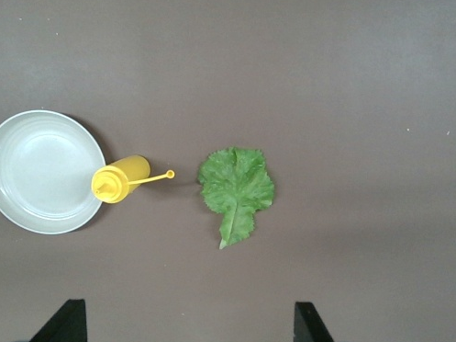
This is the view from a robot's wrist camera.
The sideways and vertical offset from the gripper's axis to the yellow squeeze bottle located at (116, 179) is 10.8 cm to the left and 3.0 cm up.
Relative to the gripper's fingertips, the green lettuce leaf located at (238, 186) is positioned 4.8 cm to the right, 0.4 cm up and 40.7 cm forward.
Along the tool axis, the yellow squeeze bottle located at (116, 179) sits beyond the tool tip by 27.1 cm.
